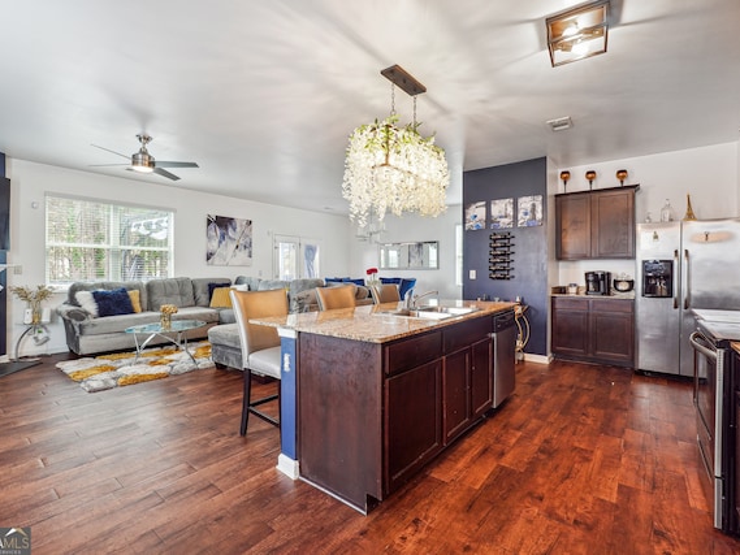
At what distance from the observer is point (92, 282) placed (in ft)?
17.5

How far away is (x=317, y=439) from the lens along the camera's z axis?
1979 millimetres

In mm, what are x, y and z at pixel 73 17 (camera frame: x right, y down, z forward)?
(-1708, -1499, 2100)

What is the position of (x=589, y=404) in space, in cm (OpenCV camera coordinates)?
(191, 111, 325)

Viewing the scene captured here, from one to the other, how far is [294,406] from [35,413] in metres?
2.42

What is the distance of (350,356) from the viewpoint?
1.83 m

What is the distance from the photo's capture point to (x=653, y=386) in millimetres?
3795

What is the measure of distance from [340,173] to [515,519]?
4871mm

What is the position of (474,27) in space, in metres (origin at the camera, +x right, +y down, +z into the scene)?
(0.62, -1.48, 2.20)

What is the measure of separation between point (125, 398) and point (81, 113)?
2.63 metres

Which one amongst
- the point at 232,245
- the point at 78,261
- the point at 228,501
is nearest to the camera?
the point at 228,501

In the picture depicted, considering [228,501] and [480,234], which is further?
[480,234]

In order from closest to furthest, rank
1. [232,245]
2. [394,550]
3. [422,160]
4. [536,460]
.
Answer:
[394,550]
[536,460]
[422,160]
[232,245]

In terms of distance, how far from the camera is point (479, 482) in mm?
2051

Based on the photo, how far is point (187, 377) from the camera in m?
3.93

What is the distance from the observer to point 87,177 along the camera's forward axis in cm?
540

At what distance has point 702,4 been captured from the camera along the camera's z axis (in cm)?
204

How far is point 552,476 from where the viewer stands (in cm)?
212

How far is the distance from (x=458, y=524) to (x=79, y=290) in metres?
5.71

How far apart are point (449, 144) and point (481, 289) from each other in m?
2.04

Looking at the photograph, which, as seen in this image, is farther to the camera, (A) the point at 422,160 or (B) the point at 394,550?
(A) the point at 422,160

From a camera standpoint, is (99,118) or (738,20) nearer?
(738,20)

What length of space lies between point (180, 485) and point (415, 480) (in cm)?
129
